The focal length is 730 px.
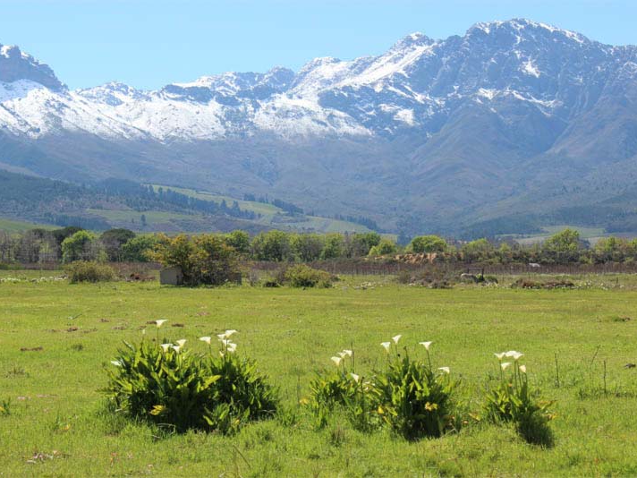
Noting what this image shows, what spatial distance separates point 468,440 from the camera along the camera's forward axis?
13044 millimetres

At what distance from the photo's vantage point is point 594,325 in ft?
108

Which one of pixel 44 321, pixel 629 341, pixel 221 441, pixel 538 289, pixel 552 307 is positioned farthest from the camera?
pixel 538 289

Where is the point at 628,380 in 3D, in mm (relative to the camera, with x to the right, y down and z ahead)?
(7772, 3556, 18237)

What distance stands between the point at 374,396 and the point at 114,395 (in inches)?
210

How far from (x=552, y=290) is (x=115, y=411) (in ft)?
180

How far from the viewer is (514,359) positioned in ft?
44.3

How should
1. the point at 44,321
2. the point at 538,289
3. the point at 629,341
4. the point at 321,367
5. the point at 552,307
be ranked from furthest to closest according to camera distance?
the point at 538,289 > the point at 552,307 > the point at 44,321 > the point at 629,341 > the point at 321,367

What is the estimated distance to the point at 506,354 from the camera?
43.8ft

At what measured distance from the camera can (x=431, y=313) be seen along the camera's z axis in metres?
39.6

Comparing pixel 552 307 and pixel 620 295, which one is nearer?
pixel 552 307

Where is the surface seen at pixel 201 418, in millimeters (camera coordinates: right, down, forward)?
(-2307, 3547, 14461)

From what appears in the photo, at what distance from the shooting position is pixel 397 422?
1380 cm

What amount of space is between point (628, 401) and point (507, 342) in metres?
10.8

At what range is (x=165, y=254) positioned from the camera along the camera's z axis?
73091mm

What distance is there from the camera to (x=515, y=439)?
43.1ft

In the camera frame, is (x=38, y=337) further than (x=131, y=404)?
Yes

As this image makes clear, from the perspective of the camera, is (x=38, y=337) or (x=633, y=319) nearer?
(x=38, y=337)

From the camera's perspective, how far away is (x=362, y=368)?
21.1 metres

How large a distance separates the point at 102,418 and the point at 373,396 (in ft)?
18.2

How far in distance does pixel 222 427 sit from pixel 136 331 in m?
17.2

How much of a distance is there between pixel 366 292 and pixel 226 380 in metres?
48.9

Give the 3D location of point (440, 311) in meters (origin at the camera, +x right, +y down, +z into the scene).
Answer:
(6.75, 4.03, 40.31)
